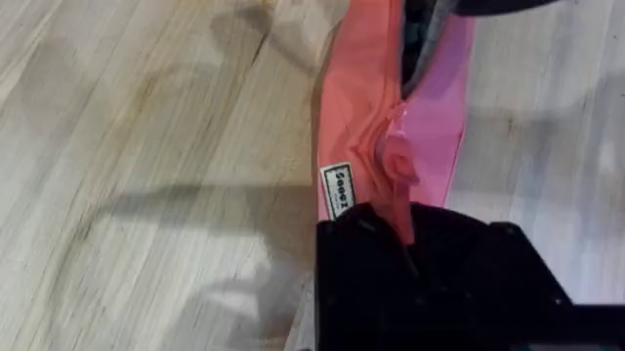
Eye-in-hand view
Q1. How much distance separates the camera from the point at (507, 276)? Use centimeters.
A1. 13.1 centimeters

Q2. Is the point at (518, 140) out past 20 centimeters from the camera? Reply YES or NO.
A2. YES

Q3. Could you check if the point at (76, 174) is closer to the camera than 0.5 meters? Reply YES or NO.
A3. YES

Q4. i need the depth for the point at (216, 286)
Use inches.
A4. 9.3 inches

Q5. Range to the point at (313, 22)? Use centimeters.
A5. 27.9 centimeters

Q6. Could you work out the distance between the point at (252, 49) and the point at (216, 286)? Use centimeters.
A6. 17.3 centimeters

